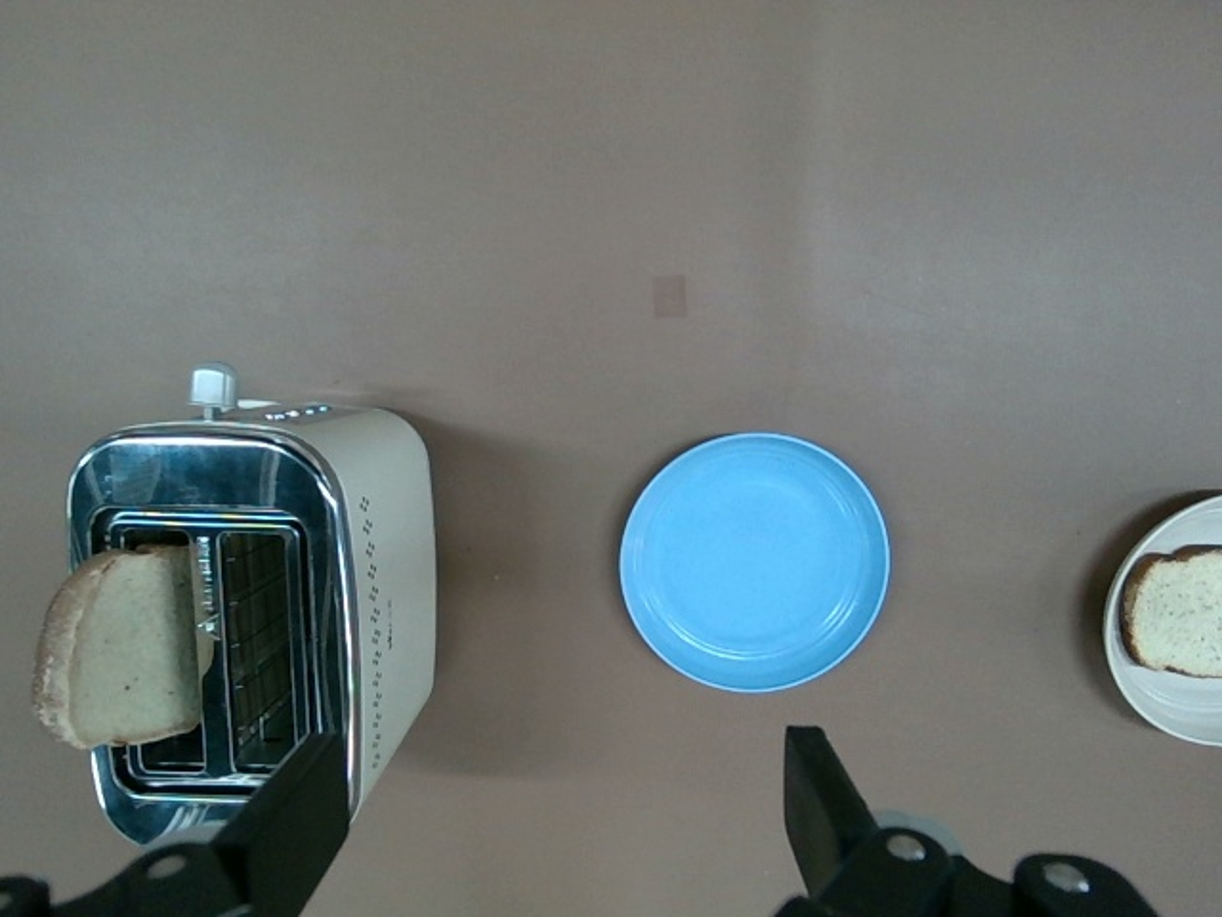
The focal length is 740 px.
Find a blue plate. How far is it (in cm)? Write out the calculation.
Position in the image: (753, 553)
Edge pixels: (621, 562), (888, 562)
Apparent size = 888 - 621 = 267 px
Real size ~ 19.9 cm
Depth = focal length * real size / apparent size = 740 * 19.9 / 267 = 55.2 cm
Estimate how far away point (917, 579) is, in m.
0.57
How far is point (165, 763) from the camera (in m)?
0.41
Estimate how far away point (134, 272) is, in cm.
54.7
